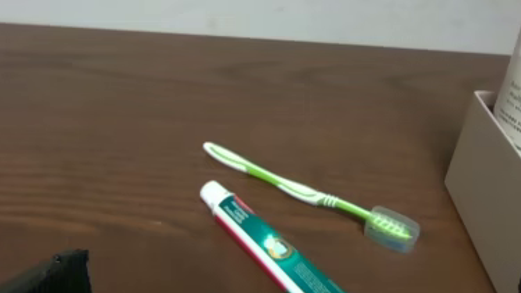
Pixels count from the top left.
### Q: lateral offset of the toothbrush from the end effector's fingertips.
To line the gripper up with the toothbrush, it needs to move 68 mm to the right.

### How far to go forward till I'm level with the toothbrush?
The remaining forward travel before the fingers are even with the toothbrush is 177 mm.

